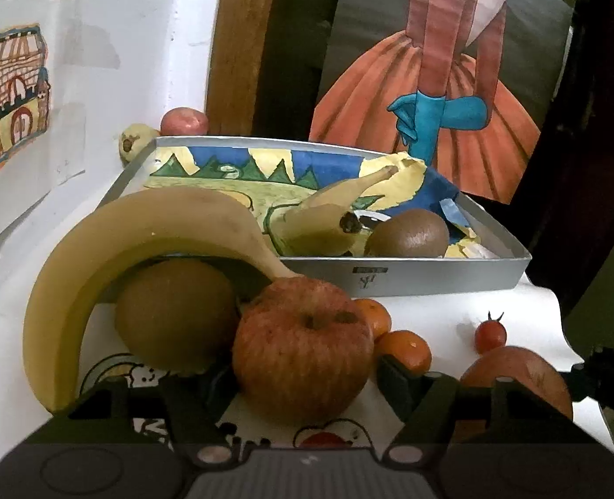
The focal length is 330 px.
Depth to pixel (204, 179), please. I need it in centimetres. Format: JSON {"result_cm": 34.3}
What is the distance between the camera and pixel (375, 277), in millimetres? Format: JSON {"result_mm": 205}
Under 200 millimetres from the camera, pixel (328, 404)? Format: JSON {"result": true}
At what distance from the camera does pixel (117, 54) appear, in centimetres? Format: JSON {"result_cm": 27.5}
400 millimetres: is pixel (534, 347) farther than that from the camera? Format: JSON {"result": false}
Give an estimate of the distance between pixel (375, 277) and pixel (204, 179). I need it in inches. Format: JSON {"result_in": 9.1}
